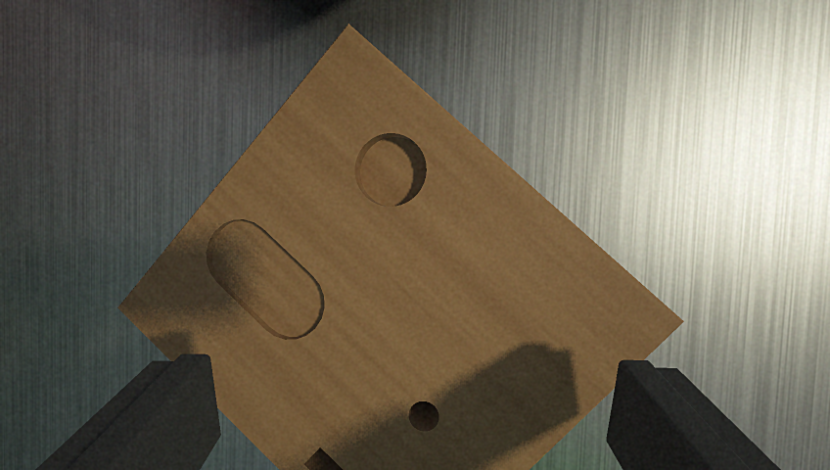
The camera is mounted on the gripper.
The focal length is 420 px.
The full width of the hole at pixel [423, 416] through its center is 0.9 centimetres.
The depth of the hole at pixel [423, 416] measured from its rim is 1.9 centimetres.
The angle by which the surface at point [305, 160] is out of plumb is 90°.
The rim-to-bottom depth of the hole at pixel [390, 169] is 0.7 centimetres.
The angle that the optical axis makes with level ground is 82°.
